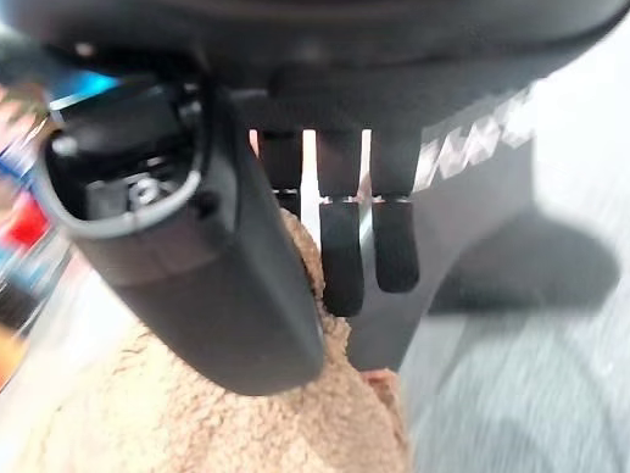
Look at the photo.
A string stretched from the point at (189, 421) to the point at (299, 87) would measure 4 inches.
In the depth comparison of the point at (189, 421) and the point at (566, 3), the closer one is the point at (566, 3).
Along the camera's viewing axis, the point at (215, 77) is 2 inches out.
The 3D distance between the point at (50, 107) and the point at (566, 3) comes to 3 inches.
